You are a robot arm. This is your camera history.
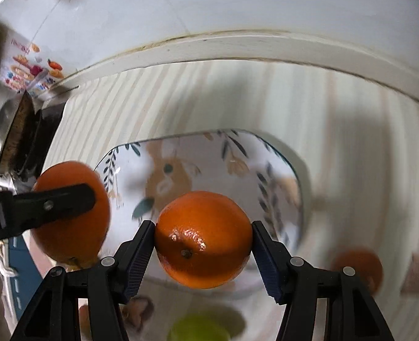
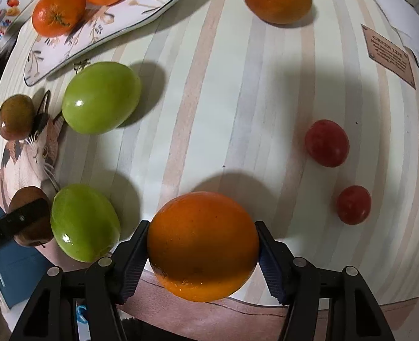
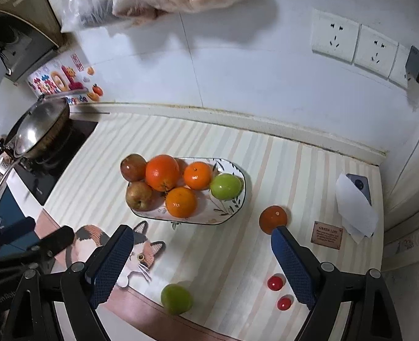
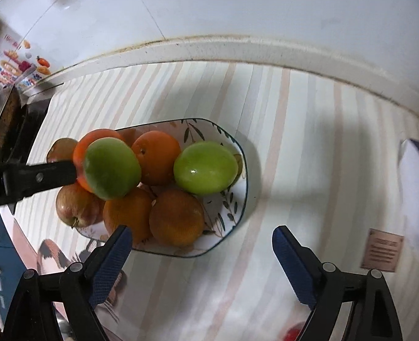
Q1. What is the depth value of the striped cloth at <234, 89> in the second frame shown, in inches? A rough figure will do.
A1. Roughly 5in.

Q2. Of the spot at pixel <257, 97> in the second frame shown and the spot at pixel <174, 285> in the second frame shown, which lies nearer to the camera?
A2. The spot at pixel <174, 285> in the second frame shown.

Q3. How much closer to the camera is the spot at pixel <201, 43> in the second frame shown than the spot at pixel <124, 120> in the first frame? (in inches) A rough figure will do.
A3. 6in.

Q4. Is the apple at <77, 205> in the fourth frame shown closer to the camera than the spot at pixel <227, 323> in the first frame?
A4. No.

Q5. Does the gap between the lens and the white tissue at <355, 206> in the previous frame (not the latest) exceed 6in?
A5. Yes.

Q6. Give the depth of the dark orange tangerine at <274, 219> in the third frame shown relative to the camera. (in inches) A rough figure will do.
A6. Roughly 12in.

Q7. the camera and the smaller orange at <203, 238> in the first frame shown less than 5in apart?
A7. Yes.

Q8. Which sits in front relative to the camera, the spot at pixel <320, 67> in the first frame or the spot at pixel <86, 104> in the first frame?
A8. The spot at pixel <320, 67> in the first frame.

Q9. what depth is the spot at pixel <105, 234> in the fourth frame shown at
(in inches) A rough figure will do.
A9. Roughly 8in.

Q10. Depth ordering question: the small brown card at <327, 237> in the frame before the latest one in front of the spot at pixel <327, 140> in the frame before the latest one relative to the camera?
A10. Yes.

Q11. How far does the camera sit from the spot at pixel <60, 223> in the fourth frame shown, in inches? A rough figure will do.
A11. Roughly 10in.

